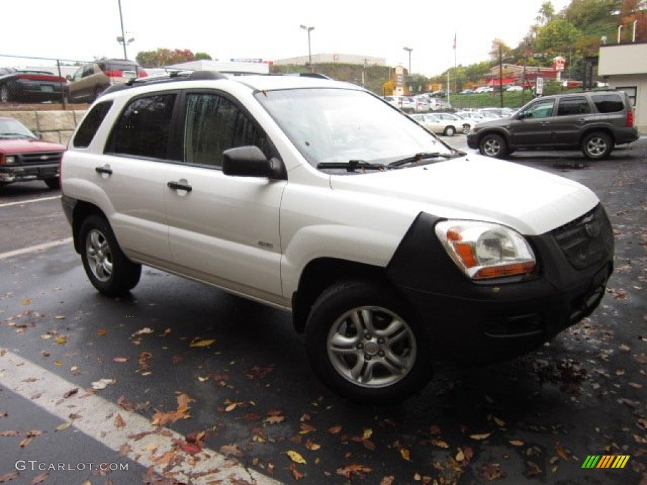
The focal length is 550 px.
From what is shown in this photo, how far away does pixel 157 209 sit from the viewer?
4320mm

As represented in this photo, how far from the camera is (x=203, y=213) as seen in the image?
393cm

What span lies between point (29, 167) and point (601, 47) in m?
32.2

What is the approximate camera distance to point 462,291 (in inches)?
107

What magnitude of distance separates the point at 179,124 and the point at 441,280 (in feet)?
8.29

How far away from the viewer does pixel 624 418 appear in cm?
304

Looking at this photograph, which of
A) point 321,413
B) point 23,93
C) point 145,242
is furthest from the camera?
point 23,93

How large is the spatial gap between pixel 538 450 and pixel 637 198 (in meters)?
8.38

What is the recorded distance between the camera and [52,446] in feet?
9.73

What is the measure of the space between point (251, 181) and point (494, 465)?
2195 mm

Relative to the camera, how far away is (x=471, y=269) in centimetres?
273

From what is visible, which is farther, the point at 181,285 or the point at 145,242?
the point at 181,285

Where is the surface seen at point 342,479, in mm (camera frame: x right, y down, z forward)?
(90, 1140, 2650)

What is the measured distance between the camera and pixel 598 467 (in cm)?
266

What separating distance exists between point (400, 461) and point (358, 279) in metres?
0.98

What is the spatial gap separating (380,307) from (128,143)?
2.87 m

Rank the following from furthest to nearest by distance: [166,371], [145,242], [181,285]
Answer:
[181,285] → [145,242] → [166,371]

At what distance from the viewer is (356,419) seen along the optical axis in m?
3.14

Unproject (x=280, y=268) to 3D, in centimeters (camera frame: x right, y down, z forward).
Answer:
(-27, 16, 349)

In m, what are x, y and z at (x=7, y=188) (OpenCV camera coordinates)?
(-7.92, -1.35, 13.81)

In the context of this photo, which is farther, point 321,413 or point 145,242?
point 145,242

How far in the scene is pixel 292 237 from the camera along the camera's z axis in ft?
11.1

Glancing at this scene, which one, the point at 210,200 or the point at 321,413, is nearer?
the point at 321,413
